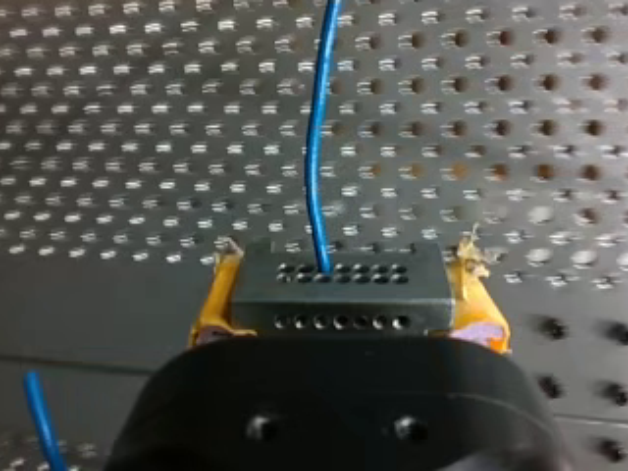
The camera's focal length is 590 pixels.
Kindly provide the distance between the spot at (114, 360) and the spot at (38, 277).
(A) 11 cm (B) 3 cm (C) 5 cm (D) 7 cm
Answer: D
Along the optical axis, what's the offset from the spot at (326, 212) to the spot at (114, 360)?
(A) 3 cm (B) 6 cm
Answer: B
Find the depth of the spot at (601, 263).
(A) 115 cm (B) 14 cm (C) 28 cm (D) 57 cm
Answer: C
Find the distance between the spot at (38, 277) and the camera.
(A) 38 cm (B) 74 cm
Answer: A
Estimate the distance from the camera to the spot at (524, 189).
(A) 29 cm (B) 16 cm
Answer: A
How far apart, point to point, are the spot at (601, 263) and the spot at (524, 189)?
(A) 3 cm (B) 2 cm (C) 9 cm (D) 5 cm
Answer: D
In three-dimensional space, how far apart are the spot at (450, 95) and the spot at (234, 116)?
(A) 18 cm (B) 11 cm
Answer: B
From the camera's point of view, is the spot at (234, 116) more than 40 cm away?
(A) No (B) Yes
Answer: A
